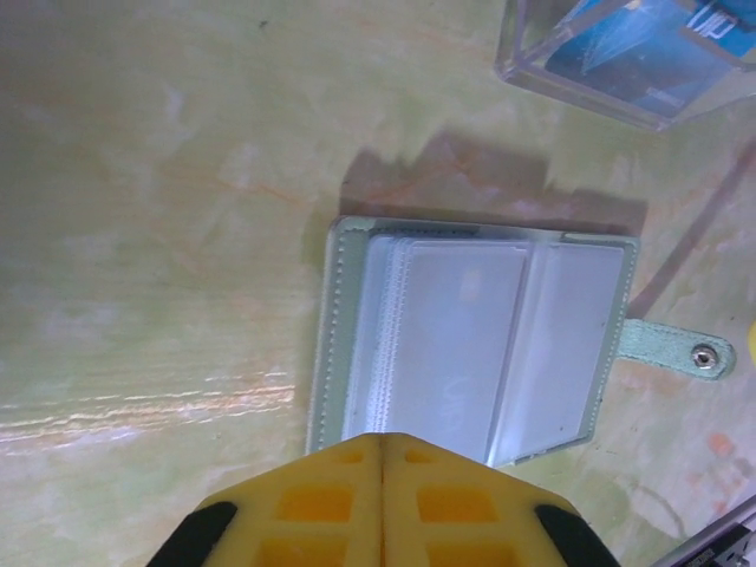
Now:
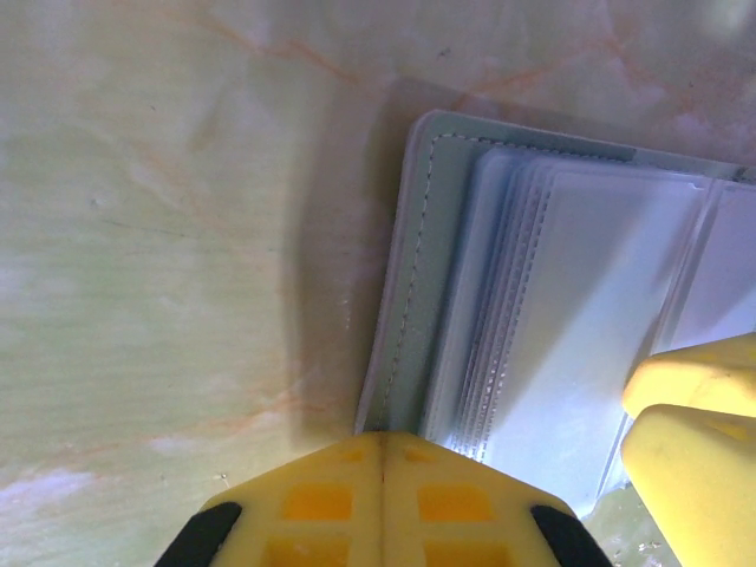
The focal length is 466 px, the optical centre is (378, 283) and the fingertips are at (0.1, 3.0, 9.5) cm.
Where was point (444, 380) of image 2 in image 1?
[359, 374]
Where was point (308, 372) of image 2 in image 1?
[272, 369]
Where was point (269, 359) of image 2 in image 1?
[248, 360]
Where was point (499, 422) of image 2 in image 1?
[396, 401]
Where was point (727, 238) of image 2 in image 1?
[559, 278]
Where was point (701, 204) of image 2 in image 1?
[529, 258]
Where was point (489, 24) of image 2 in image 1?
[373, 164]
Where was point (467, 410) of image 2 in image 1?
[374, 392]
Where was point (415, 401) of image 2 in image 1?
[341, 387]
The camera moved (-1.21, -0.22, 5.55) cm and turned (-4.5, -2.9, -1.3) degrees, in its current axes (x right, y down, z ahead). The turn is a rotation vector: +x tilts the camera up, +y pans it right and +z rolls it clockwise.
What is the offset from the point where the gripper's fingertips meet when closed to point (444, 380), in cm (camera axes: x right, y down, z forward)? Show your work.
In image 1: (359, 374)
Lens distortion: small
With the camera's turn undone = (359, 374) rotated by (4.5, 2.9, 1.3) degrees = (381, 336)
Parallax in x = 381 − 444 = -63 px
Pixels from centre = 381 − 378 = 3 px
Depth = (focal length × move right − pixels from centre × move ahead) / parallax = (466 × (-1.21) − 3 × 5.55) / (-63) = (-563.86 − 16.65) / (-63) = -580.51 / (-63) = 9.2 cm
Right of the camera = (x − centre x) × depth / focal length = (444 − 378) × 9.2 / 466 = 1.3 cm
Down from the camera = (y − centre y) × depth / focal length = (380 − 283) × 9.2 / 466 = 1.9 cm
Offset = (right, down, depth) − fingertips = (1.3, 1.9, 9.2) − (0.1, 3.0, 9.5) = (1.2, -1.1, -0.3) cm
Between the fingers? maybe
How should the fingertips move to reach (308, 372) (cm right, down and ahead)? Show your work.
In image 1: (272, 369)
Lens distortion: small
With the camera's turn undone = (272, 369) rotated by (4.5, 2.9, 1.3) degrees = (296, 329)
Parallax in y = 329 − 372 = -43 px
Pixels from centre = 329 − 283 = 46 px
Depth = (focal length × move down − pixels from centre × move ahead) / parallax = (466 × (-0.22) − 46 × 5.55) / (-43) = (-102.52 − 255.3) / (-43) = -357.82 / (-43) = 8.3 cm
Right of the camera = (x − centre x) × depth / focal length = (308 − 378) × 8.3 / 466 = -1.2 cm
Down from the camera = (y − centre y) × depth / focal length = (372 − 283) × 8.3 / 466 = 1.6 cm
Offset = (right, down, depth) − fingertips = (-1.2, 1.6, 8.3) − (0.1, 3.0, 9.5) = (-1.3, -1.4, -1.2) cm
Between the fingers? maybe
